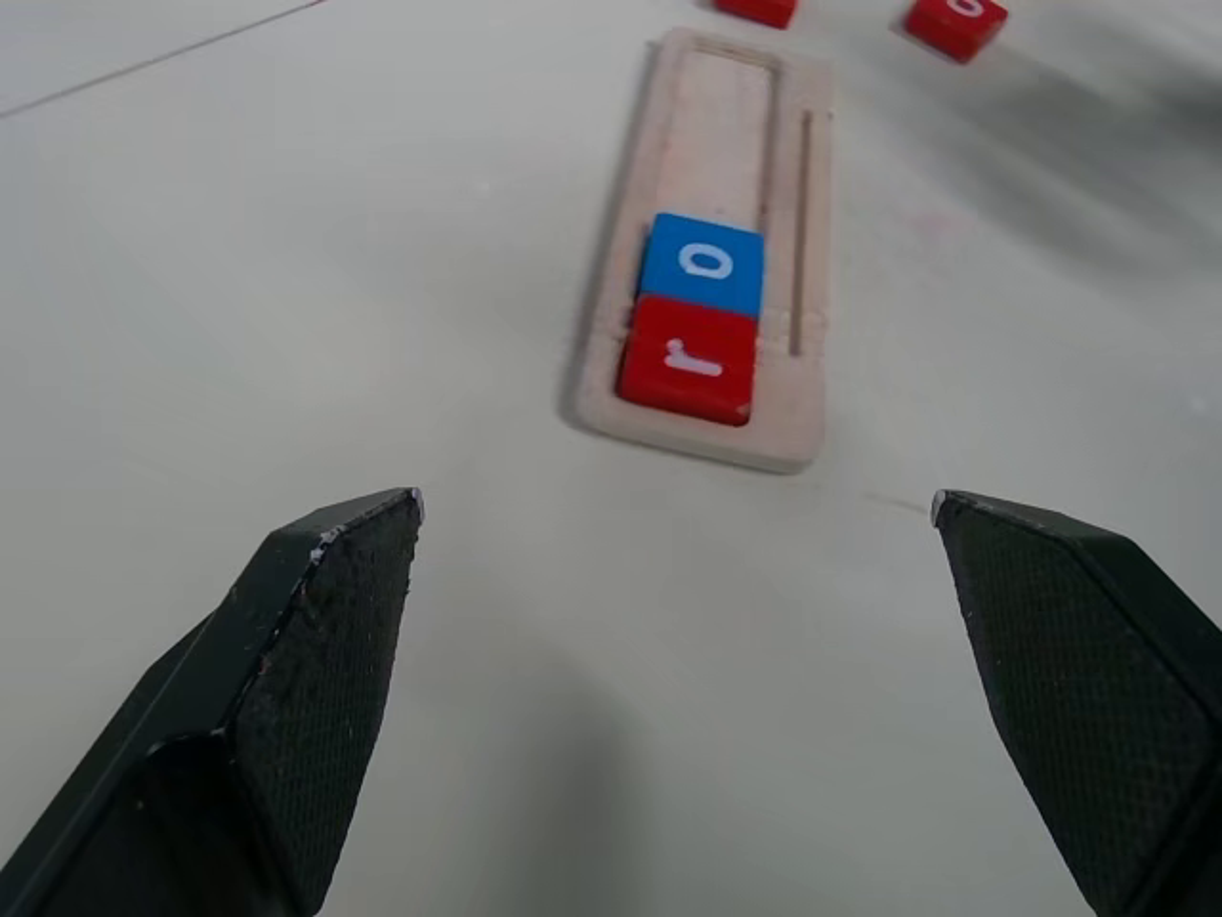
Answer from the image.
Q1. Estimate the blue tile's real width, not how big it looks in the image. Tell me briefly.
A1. The blue tile: about 3 cm.

